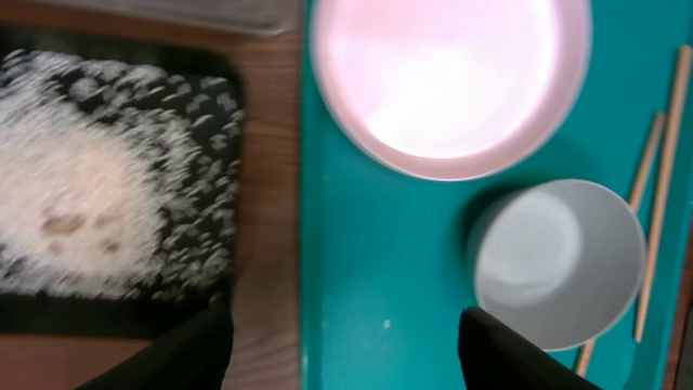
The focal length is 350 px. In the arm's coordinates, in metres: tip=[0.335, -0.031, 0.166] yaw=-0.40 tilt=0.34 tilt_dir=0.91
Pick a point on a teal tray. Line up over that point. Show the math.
Teal tray: at (386, 277)
Going straight down, the gripper lands at: (325, 212)
Offset right in the picture ≈ 0.048 m
Offset up in the picture ≈ -0.051 m
Picture right, in the arm's axes = (cos(yaw), sin(yaw)) = (cos(-0.40), sin(-0.40)) = (0.921, -0.389)
Picture up, in the arm's axes = (-sin(yaw), cos(yaw)) = (0.389, 0.921)
Move = offset right × picture right + offset up × picture up = 0.048 × (0.921, -0.389) + (-0.051) × (0.389, 0.921) = (0.024, -0.066) m
Target = tip + move = (0.335, -0.031) + (0.024, -0.066) = (0.359, -0.097) m
Distance to move = √(0.024² + (-0.066)²) = 0.070 m
Already lined up (within 0.02 m)? 0.070 ≥ 0.02, so no
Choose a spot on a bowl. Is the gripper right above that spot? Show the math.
Bowl: at (557, 258)
Going straight down, the gripper lands at: (325, 212)
Offset right in the picture ≈ 0.188 m
Offset up in the picture ≈ -0.038 m
Picture right, in the arm's axes = (cos(yaw), sin(yaw)) = (cos(-0.40), sin(-0.40)) = (0.921, -0.389)
Picture up, in the arm's axes = (-sin(yaw), cos(yaw)) = (0.389, 0.921)
Move = offset right × picture right + offset up × picture up = 0.188 × (0.921, -0.389) + (-0.038) × (0.389, 0.921) = (0.158, -0.108) m
Target = tip + move = (0.335, -0.031) + (0.158, -0.108) = (0.493, -0.139) m
Distance to move = √(0.158² + (-0.108)²) = 0.191 m
Lined up (within 0.02 m)? 0.191 ≥ 0.02, so no
